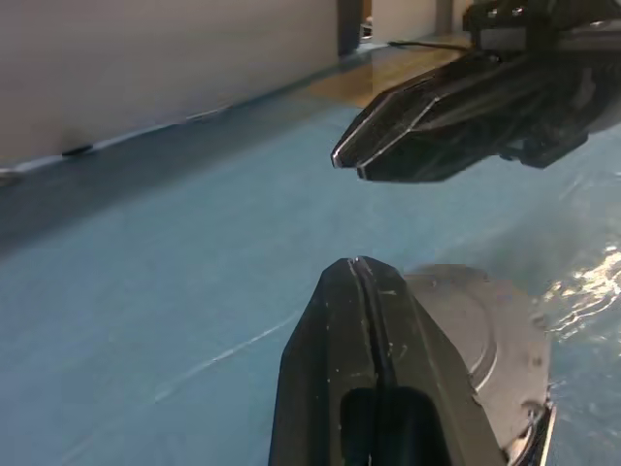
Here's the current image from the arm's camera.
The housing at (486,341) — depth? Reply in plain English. The camera is separated from the housing at (486,341) by 11.9 centimetres.
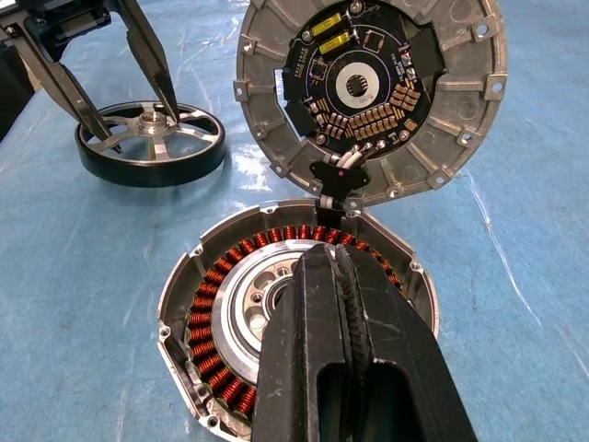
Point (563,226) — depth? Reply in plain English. The camera is separated from point (563,226) by 17.4 centimetres.
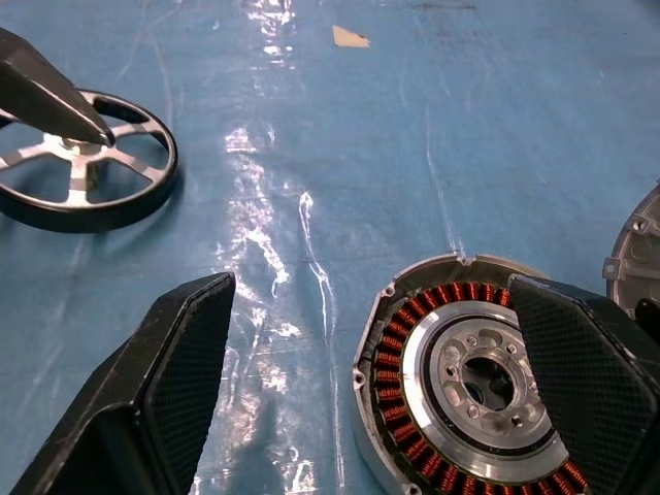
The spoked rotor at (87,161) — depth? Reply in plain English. The camera is separated from the spoked rotor at (87,161) by 18.2 centimetres.
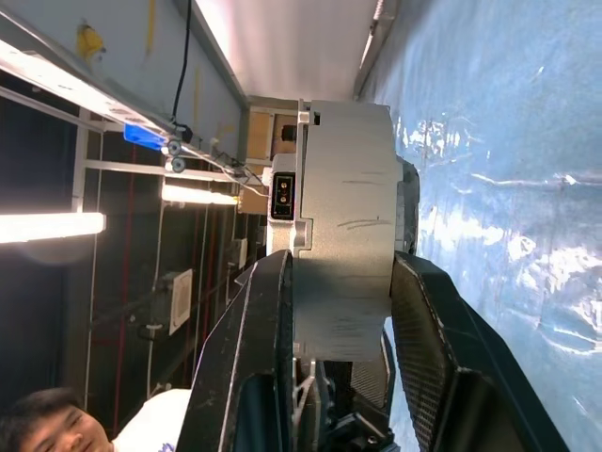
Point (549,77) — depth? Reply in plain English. The camera is separated from point (549,77) by 20.0 centimetres.
